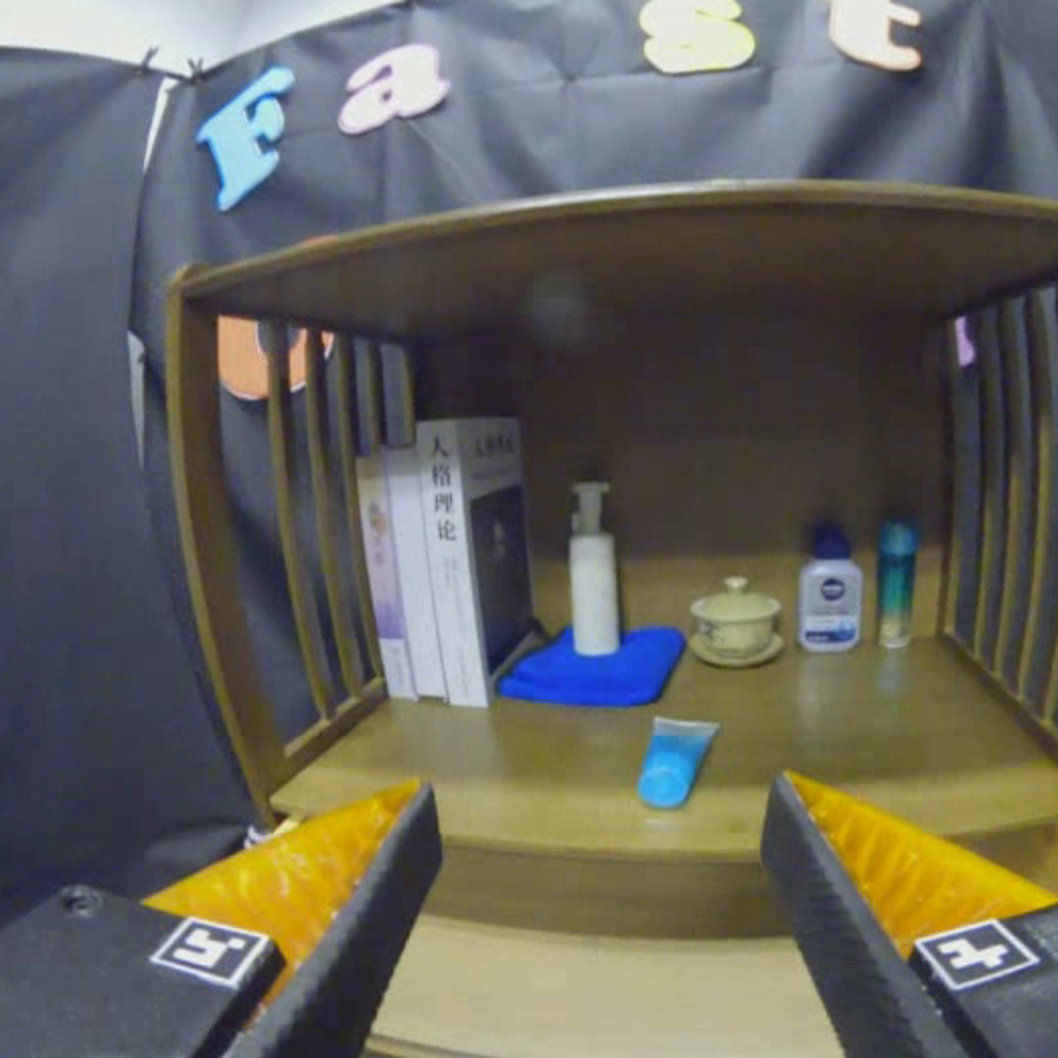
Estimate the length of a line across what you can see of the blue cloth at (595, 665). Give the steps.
Physical span ≈ 13.8 cm
Endpoints: (513, 665), (675, 665)
Span in the image = 675 - 513 = 162 px
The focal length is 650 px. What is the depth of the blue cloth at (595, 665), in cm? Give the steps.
Depth = focal length * physical span / span in the image = 650 * 13.8 / 162 = 55.4 cm
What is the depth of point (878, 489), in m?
0.576
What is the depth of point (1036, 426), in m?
0.393
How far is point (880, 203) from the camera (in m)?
0.262
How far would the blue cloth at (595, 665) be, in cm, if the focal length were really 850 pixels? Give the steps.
Depth = focal length * physical span / span in the image = 850 * 13.8 / 162 = 72.4 cm
